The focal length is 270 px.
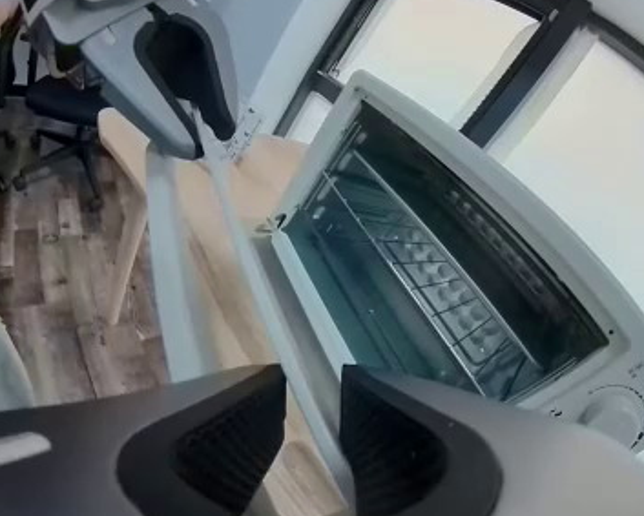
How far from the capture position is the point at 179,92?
0.181m

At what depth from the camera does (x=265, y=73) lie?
3.686 ft

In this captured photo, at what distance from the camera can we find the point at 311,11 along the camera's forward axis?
3.190 ft

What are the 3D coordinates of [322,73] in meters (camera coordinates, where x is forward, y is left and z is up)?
(1.241, -0.005, 0.956)

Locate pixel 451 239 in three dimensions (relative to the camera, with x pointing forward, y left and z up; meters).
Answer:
(0.237, -0.118, 0.015)

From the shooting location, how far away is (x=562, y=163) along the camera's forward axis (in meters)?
0.786

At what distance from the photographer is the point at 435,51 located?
95.9 centimetres

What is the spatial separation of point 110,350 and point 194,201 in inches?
28.94

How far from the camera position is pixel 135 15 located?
0.109 m

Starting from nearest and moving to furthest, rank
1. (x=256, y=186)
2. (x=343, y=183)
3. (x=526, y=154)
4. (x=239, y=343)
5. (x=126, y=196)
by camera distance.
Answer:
(x=239, y=343) < (x=343, y=183) < (x=256, y=186) < (x=526, y=154) < (x=126, y=196)

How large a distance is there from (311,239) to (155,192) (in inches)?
11.88

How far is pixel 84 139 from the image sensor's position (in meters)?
0.972

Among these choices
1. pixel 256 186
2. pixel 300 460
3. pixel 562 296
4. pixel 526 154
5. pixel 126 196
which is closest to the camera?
pixel 562 296

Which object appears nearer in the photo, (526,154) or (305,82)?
(526,154)

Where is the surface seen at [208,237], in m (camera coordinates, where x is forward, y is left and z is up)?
(0.353, 0.153, 0.026)

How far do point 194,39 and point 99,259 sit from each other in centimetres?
111.2

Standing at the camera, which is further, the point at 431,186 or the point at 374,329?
the point at 374,329

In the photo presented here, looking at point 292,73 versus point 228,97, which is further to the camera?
point 292,73

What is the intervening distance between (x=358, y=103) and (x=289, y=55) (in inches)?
46.02

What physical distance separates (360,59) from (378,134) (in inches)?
48.75

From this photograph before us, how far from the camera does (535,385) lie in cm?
17.5

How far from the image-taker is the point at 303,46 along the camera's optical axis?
1.109 metres

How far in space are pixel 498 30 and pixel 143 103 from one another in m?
1.324
